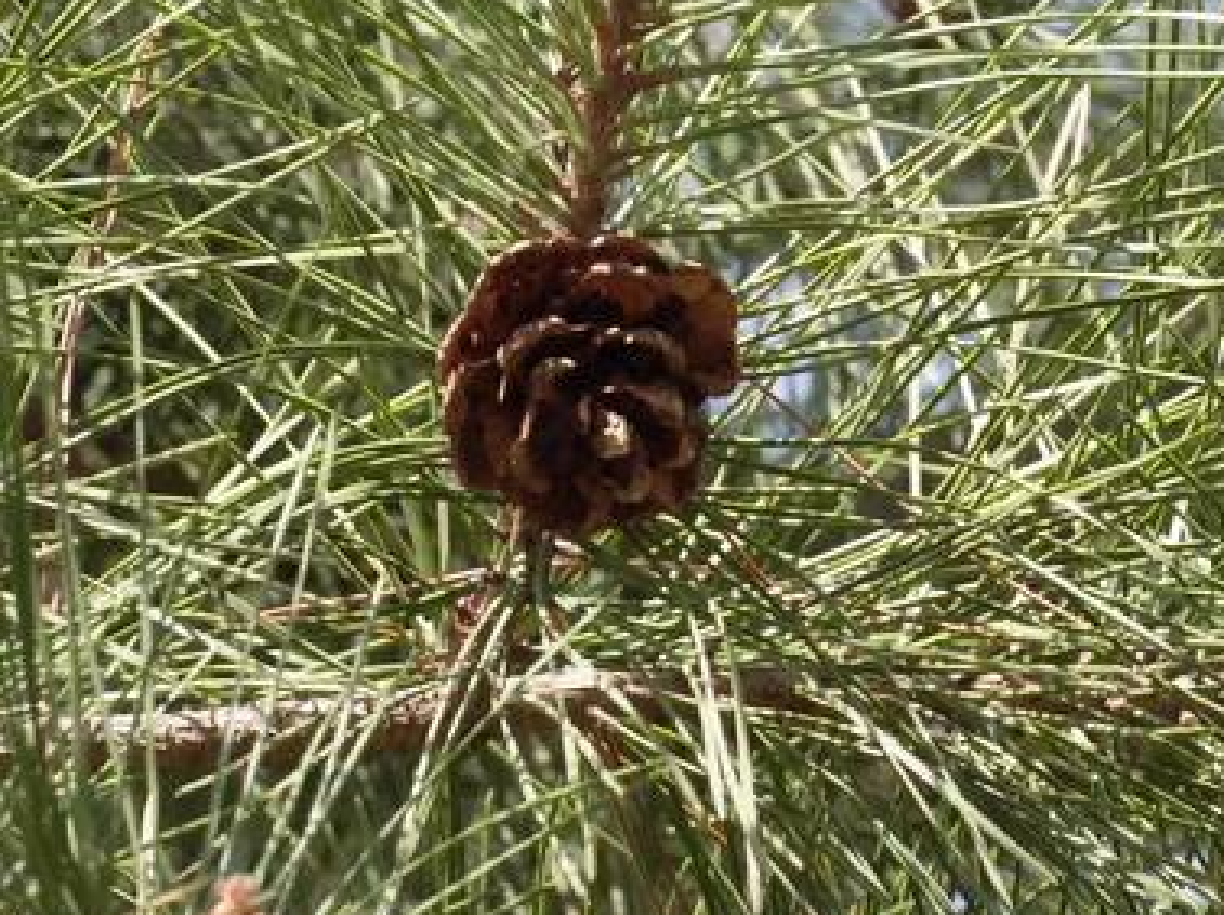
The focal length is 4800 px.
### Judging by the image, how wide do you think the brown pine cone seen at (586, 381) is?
58 mm

